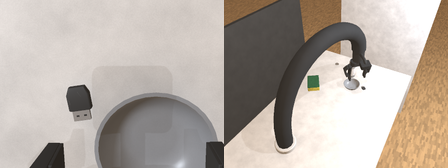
Camera-to-plug seen at (79, 102) range?
(A) 234 mm
(B) 142 mm
A

Which one is closer to the lens, the point at (26, 140) or the point at (32, 2), in this image?
(A) the point at (26, 140)
(B) the point at (32, 2)
B

If I'm looking through this camera, how far away is the point at (109, 67)?
(A) 357 mm
(B) 231 mm
B

